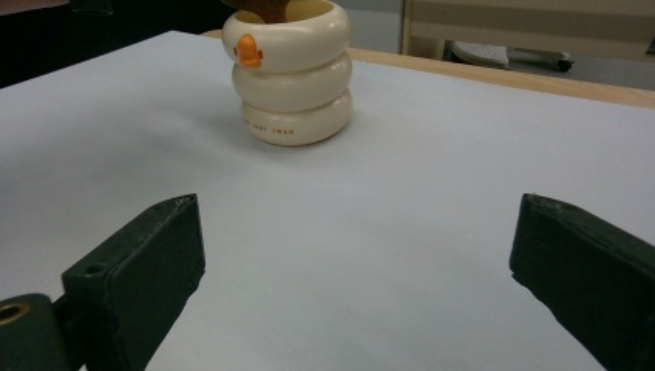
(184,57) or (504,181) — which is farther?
(184,57)

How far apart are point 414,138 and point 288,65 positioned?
0.123 meters

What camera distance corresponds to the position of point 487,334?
15.9 cm

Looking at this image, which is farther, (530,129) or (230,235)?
(530,129)

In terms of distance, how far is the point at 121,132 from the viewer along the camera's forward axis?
1.096 ft

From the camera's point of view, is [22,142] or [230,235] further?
[22,142]

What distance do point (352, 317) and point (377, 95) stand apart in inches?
9.95

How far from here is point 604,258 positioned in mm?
66

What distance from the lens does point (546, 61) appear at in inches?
69.42

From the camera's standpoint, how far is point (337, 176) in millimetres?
256

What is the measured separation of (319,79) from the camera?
257 mm

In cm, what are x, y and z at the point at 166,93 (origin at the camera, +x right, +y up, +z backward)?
(-19.2, 11.0, -40.0)

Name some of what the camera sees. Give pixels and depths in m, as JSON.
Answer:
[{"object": "cup", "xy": [292, 70], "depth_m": 0.246}]

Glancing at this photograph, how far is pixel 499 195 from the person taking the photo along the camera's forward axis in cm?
23.0

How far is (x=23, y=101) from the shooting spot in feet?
1.343

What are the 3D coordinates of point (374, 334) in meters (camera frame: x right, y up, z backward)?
(0.023, -0.073, -0.163)

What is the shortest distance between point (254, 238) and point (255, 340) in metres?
0.067

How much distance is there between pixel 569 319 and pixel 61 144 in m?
0.404
